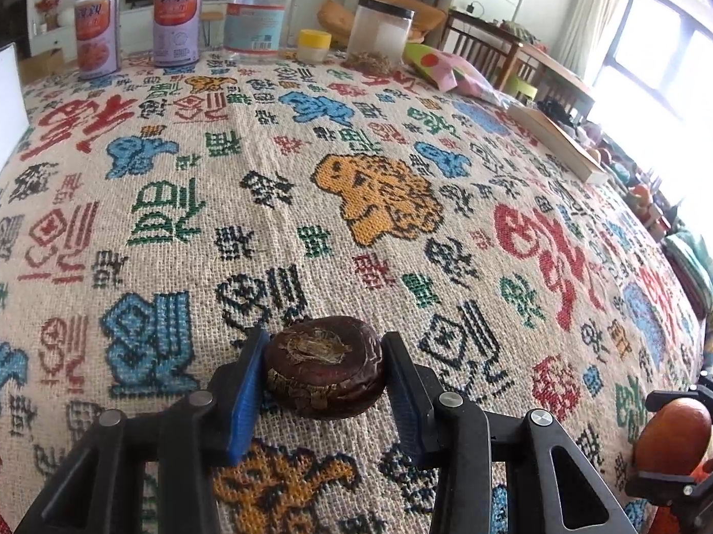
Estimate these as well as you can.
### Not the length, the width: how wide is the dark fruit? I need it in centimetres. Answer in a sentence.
The span of the dark fruit from edge to edge is 4 cm.

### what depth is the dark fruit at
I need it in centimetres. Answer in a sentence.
The camera is separated from the dark fruit by 10 cm.

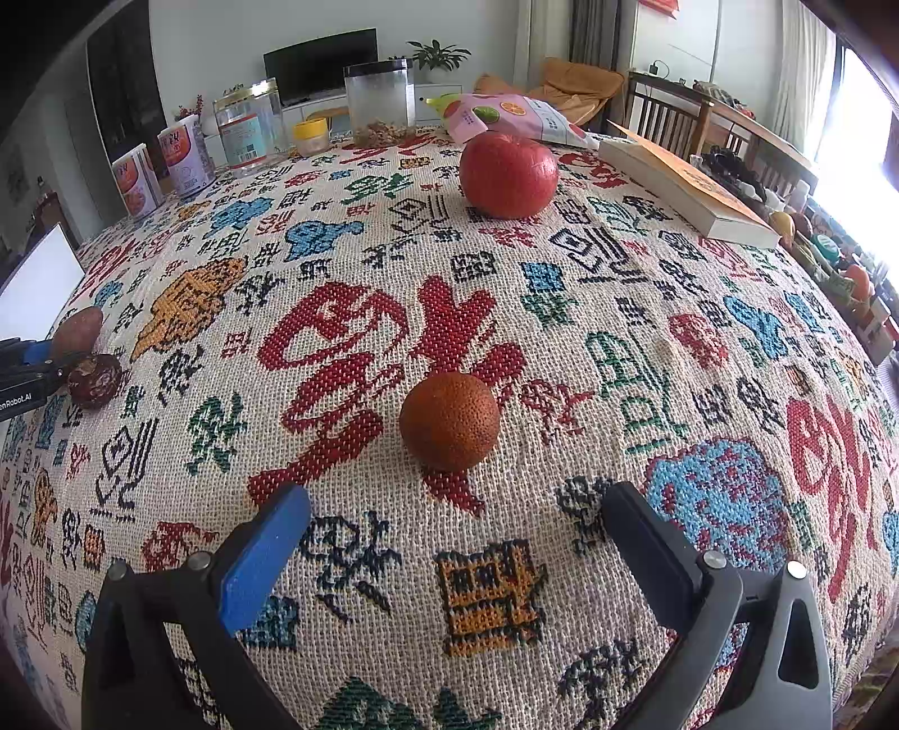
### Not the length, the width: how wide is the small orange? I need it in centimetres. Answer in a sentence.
The span of the small orange from edge to edge is 3 cm.

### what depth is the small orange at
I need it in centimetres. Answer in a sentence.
The camera is separated from the small orange by 10 cm.

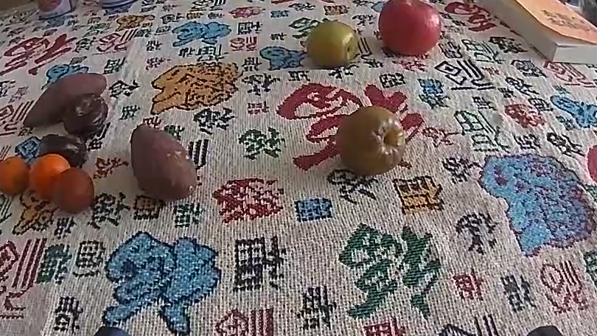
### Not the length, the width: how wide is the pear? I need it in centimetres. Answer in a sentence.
The span of the pear from edge to edge is 5 cm.

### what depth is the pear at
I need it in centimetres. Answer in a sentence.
The camera is separated from the pear by 30 cm.

